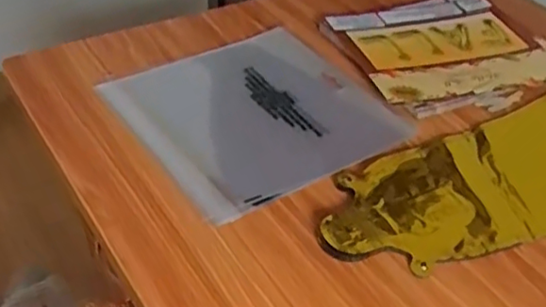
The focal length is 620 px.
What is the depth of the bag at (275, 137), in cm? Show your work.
Opposite edges: (97, 87), (414, 131)
Actual size ≈ 26.9 cm
Apparent size = √((414 − 97)² + (131 − 87)²) = 320 px
Distance from the camera = focal length × actual size ÷ apparent size = 620 × 26.9 ÷ 320 = 52.1 cm
